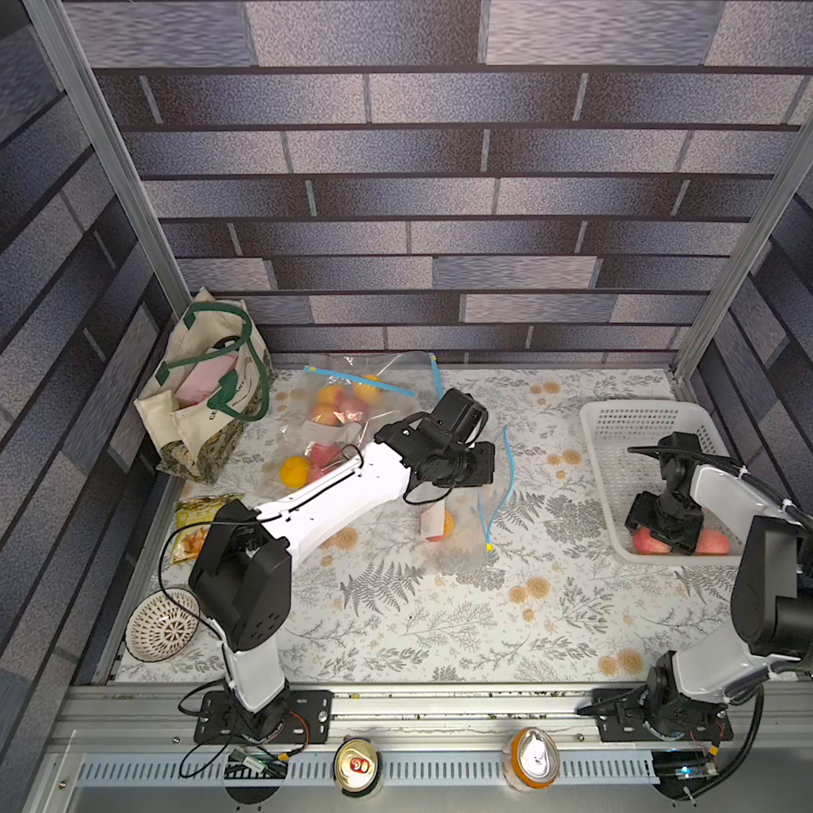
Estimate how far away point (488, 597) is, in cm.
87.7
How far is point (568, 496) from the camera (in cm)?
100.7
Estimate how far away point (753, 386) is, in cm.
101.3
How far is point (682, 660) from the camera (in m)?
0.66
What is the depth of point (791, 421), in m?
0.91
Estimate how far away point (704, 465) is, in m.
0.66
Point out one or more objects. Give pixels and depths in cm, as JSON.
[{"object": "yellow peach green leaf", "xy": [366, 391], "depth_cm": 110.1}]
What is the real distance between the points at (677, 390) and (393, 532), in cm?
79.7
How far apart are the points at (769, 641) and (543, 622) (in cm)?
42.6
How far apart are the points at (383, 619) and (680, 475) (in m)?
0.54
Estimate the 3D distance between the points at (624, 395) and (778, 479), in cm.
35.7
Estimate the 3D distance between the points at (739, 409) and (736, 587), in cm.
66.9
